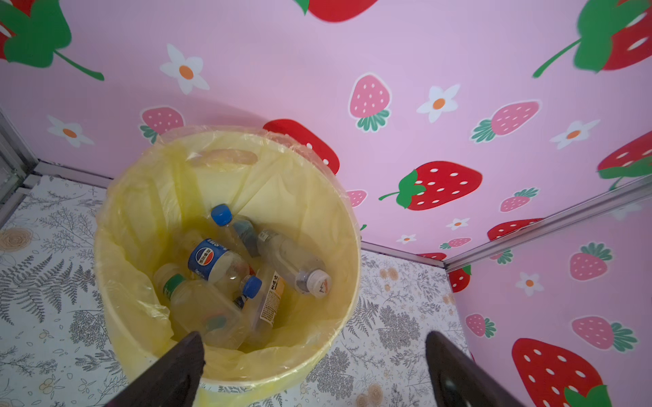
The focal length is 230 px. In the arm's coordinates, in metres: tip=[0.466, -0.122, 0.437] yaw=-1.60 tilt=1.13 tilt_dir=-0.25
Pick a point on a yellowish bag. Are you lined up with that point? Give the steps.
Yellowish bag: pixel (148, 218)
Where the gripper would land if lowered straight down: (247, 367)
Gap right in the image ≈ -0.127 m
Gap up in the image ≈ 0.142 m
Image right, in the arm's axes = (cos(yaw), sin(yaw)) = (cos(-1.60), sin(-1.60)) = (-0.029, -1.000)
Image up, in the arm's axes = (-sin(yaw), cos(yaw)) = (1.000, -0.029)
Move = gap right × image right + gap up × image up = -0.127 × (-0.029, -1.000) + 0.142 × (1.000, -0.029) = (0.146, 0.123) m
Goal = tip + move = (0.466, -0.122) + (0.146, 0.123) = (0.612, 0.001) m
Distance to move = √(0.146² + 0.123²) = 0.191 m
Lined up (within 0.02 m)? 0.191 ≥ 0.02, so no
